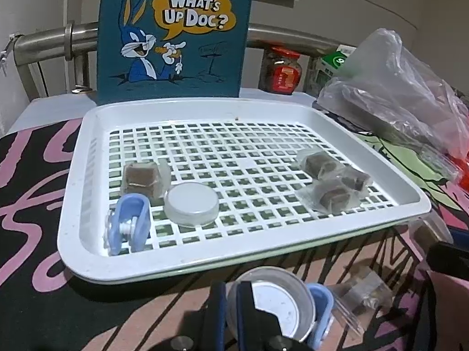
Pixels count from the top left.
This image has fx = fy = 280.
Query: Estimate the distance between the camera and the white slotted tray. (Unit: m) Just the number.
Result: 0.300
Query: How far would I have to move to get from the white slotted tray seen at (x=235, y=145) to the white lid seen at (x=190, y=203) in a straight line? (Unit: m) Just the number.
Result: 0.131
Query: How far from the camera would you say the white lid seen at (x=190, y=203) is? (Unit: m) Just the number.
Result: 0.194
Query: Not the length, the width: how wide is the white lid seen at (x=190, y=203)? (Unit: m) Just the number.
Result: 0.038
